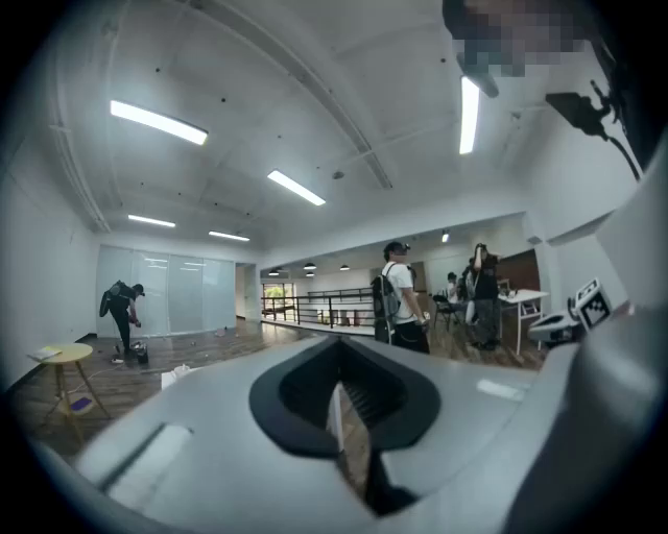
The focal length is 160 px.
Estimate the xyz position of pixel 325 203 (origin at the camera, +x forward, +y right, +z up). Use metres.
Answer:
(4.153, -0.203, 1.659)

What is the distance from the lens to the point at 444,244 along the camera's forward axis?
5460 millimetres

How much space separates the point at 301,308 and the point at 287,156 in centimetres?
446.5

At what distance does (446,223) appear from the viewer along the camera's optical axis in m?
2.586

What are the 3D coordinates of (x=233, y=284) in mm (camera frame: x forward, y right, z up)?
(4797, -3343, -670)

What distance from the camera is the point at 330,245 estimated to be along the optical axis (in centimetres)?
398.9

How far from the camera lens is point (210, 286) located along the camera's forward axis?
163.90 inches

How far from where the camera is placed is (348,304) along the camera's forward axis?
4.643 meters

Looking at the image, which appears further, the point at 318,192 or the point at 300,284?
the point at 300,284

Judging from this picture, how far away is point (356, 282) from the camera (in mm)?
5391

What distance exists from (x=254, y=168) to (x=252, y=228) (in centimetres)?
316.9

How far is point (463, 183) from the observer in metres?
2.392

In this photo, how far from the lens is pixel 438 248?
18.238 ft

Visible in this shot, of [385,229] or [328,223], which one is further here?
[328,223]

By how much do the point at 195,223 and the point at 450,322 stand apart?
7.608 metres

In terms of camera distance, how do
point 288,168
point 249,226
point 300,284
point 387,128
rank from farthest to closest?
point 300,284, point 249,226, point 288,168, point 387,128

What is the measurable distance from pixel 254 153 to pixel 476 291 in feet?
14.154

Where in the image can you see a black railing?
(312,308)
